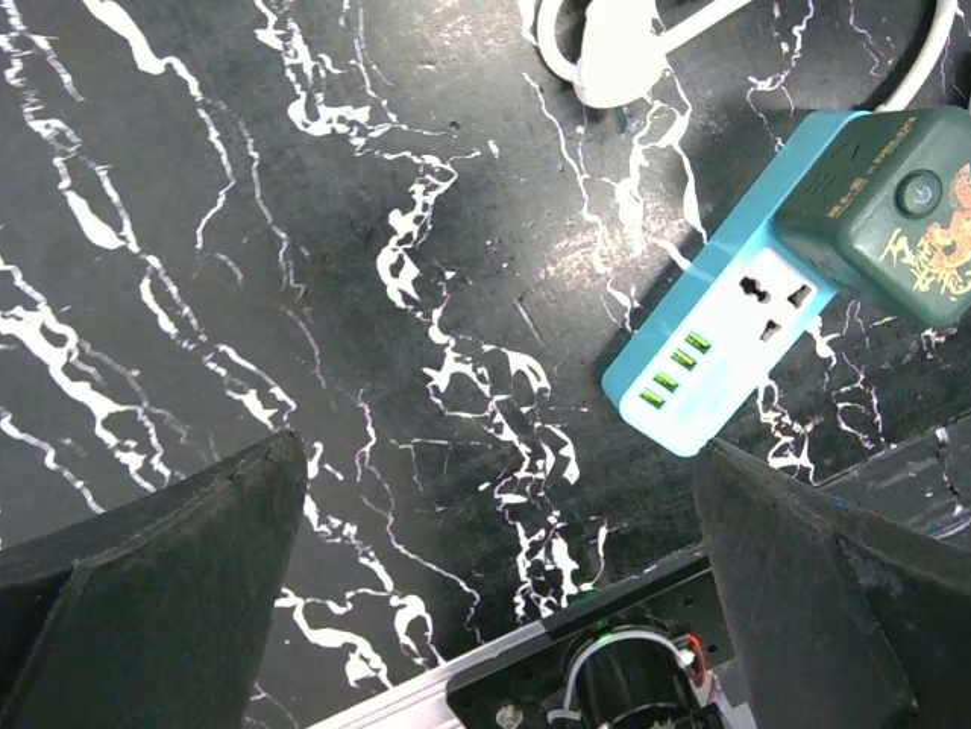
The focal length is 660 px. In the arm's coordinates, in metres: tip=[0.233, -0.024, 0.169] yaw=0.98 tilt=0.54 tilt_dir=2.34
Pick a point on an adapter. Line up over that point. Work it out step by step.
Adapter: pixel (924, 213)
Going straight down, the gripper lands at: (459, 291)
Offset right in the picture ≈ 0.144 m
Offset up in the picture ≈ 0.045 m
Picture right, in the arm's axes = (cos(yaw), sin(yaw)) = (cos(0.98), sin(0.98)) = (0.557, 0.830)
Picture up, in the arm's axes = (-sin(yaw), cos(yaw)) = (-0.830, 0.557)
Move = offset right × picture right + offset up × picture up = 0.144 × (0.557, 0.830) + 0.045 × (-0.830, 0.557) = (0.043, 0.145) m
Target = tip + move = (0.233, -0.024) + (0.043, 0.145) = (0.276, 0.121) m
Length of the move = √(0.043² + 0.145²) = 0.151 m
Lined up already (within 0.02 m)? 0.151 ≥ 0.02, so no
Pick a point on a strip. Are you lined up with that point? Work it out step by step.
Strip: pixel (727, 342)
Going straight down, the gripper lands at: (459, 291)
Offset right in the picture ≈ 0.113 m
Offset up in the picture ≈ -0.017 m
Picture right, in the arm's axes = (cos(yaw), sin(yaw)) = (cos(0.98), sin(0.98)) = (0.557, 0.830)
Picture up, in the arm's axes = (-sin(yaw), cos(yaw)) = (-0.830, 0.557)
Move = offset right × picture right + offset up × picture up = 0.113 × (0.557, 0.830) + (-0.017) × (-0.830, 0.557) = (0.077, 0.084) m
Target = tip + move = (0.233, -0.024) + (0.077, 0.084) = (0.310, 0.060) m
Length of the move = √(0.077² + 0.084²) = 0.114 m
Lined up (within 0.02 m)? 0.114 ≥ 0.02, so no
